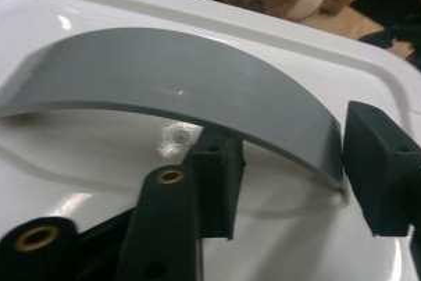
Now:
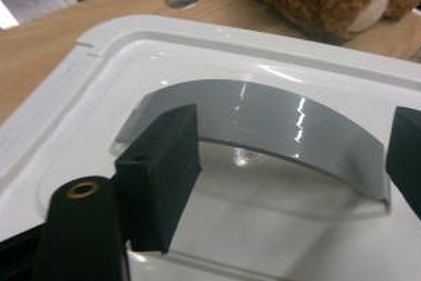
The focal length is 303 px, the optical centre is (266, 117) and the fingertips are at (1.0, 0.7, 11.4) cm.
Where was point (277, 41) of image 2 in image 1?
[214, 7]
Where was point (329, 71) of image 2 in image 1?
[272, 48]
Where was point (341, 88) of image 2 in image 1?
[288, 64]
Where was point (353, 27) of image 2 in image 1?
[294, 11]
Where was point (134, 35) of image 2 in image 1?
out of view
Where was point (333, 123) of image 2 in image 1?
[289, 91]
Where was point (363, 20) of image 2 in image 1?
[304, 5]
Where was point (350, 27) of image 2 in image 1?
[291, 11]
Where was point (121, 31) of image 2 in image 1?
out of view
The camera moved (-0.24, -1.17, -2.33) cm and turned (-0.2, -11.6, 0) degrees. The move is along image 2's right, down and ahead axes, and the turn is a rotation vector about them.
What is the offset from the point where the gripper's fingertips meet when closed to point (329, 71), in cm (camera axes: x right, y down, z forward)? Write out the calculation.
Same point in image 1: (272, 48)
Lens distortion: small
Corrected for the turn = (272, 48) rotated by (0.2, 11.6, 0) degrees = (335, 45)
Disparity in y = 45 − 71 = -26 px
Pixels from centre = 45 − 117 = -72 px
Depth = (focal length × move down − pixels from centre × move ahead) ÷ disparity = (303 × (-1.17) − (-72) × (-2.33)) ÷ (-26) = (-354.51 − 167.76) ÷ (-26) = -522.27 ÷ (-26) = 20.1 cm
Right of the camera = (x − centre x) × depth ÷ focal length = (329 − 266) × 20.1 ÷ 303 = 4.2 cm
Down from the camera = (y − centre y) × depth ÷ focal length = (71 − 117) × 20.1 ÷ 303 = -3.1 cm
Offset = (right, down, depth) − fingertips = (4.2, -3.1, 20.1) − (1.0, 0.7, 11.4) = (3.2, -3.8, 8.7) cm
Between the fingers? no
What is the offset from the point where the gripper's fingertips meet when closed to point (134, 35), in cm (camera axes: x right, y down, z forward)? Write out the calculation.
Same point in image 1: out of view, so can't triangulate
Depth ≈ 19.3 cm
Right of the camera = (x − centre x) × depth ÷ focal length = (134 − 266) × 19.3 ÷ 303 = -8.4 cm
Down from the camera = (y − centre y) × depth ÷ focal length = (35 − 117) × 19.3 ÷ 303 = -5.2 cm
Offset = (right, down, depth) − fingertips = (-8.4, -5.2, 19.3) − (1.0, 0.7, 11.4) = (-9.4, -5.9, 7.9) cm
Between the fingers? no
